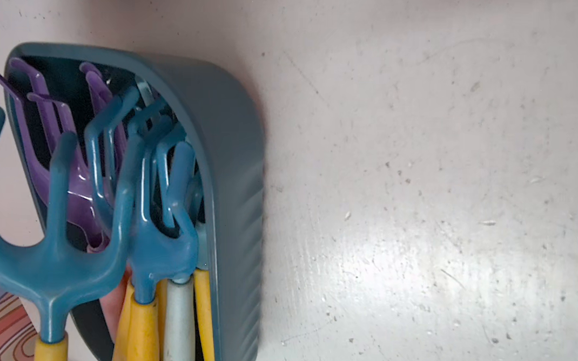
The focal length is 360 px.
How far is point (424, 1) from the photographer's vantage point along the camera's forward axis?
15.4 centimetres

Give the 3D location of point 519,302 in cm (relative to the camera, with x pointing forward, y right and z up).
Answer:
(17.3, 10.2, -5.2)

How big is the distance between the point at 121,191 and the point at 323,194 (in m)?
0.11

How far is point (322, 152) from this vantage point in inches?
7.62

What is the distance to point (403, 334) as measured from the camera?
0.21 m

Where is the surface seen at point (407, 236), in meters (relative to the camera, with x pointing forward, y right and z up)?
(0.187, 0.057, -0.027)

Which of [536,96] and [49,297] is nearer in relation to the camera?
[536,96]

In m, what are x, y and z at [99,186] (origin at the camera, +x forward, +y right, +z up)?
(0.210, -0.116, -0.004)

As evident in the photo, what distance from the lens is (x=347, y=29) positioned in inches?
6.69

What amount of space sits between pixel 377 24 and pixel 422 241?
0.09 metres

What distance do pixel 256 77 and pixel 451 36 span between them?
0.09m

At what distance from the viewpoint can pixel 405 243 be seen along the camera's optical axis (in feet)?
0.62

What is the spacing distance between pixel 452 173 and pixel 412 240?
0.119 ft

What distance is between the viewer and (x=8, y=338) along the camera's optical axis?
0.57 m

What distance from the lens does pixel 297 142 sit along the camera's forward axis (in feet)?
0.65

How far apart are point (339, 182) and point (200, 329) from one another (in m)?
0.14

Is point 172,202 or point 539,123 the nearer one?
point 539,123

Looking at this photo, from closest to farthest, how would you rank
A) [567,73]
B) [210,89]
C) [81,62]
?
[567,73] < [210,89] < [81,62]

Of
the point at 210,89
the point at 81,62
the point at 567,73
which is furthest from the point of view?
the point at 81,62

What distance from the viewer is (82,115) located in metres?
0.21

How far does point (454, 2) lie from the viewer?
151 mm

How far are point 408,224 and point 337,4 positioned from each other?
98 millimetres

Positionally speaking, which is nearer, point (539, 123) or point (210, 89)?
point (539, 123)
